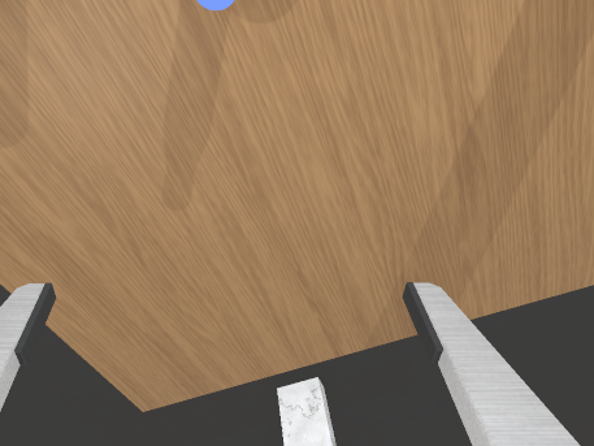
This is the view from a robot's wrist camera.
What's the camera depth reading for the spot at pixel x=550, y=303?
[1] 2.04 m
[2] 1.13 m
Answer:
1
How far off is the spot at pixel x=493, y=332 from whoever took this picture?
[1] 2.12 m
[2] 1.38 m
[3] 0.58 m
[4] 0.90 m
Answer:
1
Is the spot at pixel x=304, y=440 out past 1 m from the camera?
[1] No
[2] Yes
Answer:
2
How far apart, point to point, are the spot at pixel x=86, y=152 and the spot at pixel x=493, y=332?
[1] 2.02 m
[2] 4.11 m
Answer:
1
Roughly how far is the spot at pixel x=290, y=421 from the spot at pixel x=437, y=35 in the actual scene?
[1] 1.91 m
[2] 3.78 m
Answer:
1
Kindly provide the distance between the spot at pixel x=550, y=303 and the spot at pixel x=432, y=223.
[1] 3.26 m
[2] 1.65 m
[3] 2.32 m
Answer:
2
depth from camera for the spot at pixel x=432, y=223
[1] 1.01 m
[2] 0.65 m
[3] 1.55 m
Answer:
2
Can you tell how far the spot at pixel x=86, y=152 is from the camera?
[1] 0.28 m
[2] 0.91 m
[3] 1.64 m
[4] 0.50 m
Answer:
4
